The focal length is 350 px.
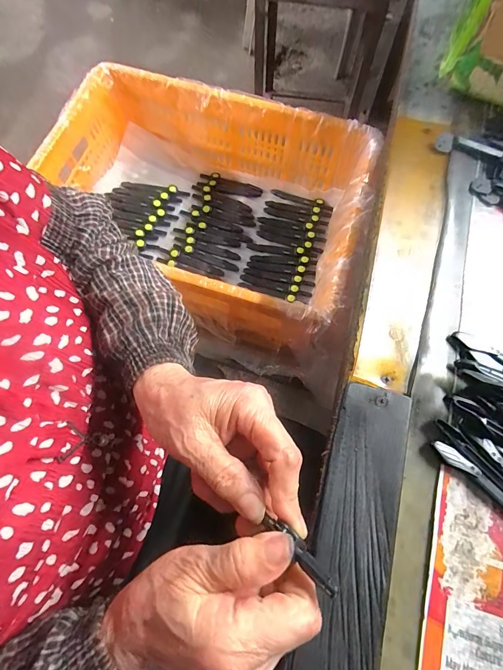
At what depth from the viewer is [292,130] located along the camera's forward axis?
604mm

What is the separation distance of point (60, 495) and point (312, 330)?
12.54 inches

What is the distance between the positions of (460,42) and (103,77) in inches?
22.54

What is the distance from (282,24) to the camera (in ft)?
5.714

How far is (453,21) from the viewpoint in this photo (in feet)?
1.392

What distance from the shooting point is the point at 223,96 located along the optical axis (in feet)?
1.962

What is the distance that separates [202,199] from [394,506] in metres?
0.655

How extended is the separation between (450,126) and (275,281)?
0.347 meters

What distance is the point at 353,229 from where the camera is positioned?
49.0 cm

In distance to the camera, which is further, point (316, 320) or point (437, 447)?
point (316, 320)

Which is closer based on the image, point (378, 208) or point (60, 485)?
point (60, 485)

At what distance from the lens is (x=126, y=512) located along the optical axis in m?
0.299

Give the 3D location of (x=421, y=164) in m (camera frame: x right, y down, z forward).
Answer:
(0.169, -0.170, 0.348)

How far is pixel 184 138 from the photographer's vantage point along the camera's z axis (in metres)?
0.695

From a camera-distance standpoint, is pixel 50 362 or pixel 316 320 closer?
pixel 50 362

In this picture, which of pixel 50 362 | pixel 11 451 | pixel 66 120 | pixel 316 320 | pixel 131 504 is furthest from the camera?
pixel 66 120

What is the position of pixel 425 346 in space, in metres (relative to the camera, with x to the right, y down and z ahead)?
(0.138, 0.009, 0.277)

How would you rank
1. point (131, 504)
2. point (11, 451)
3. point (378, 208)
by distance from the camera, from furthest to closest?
point (378, 208) → point (131, 504) → point (11, 451)

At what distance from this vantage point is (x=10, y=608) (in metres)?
0.205

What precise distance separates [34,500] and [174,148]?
0.699m

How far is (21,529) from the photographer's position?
20.6 centimetres

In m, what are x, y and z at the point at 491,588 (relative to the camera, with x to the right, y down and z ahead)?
(0.156, 0.165, 0.227)

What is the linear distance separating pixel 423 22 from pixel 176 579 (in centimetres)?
62.2
